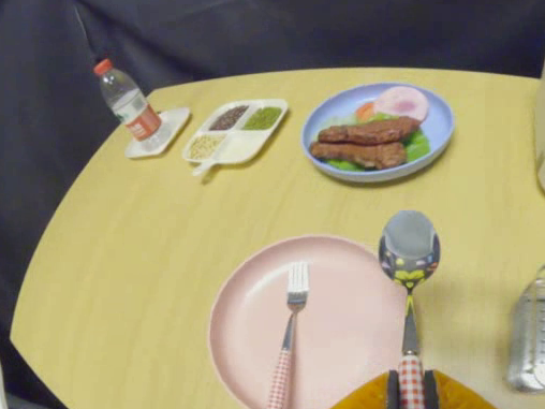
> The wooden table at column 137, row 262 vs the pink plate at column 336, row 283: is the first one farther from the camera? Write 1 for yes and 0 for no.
1
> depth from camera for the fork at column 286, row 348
About 30.0 cm
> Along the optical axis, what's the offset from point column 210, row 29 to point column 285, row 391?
About -47.4 cm
